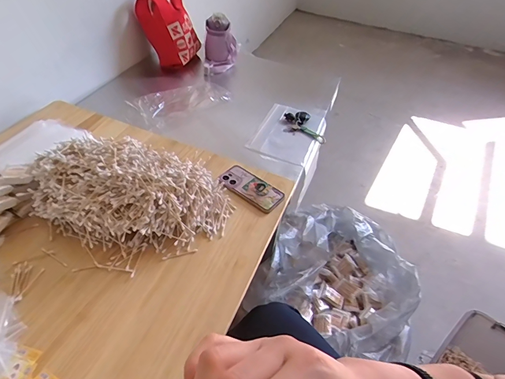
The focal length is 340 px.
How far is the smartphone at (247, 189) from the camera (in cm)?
83.5
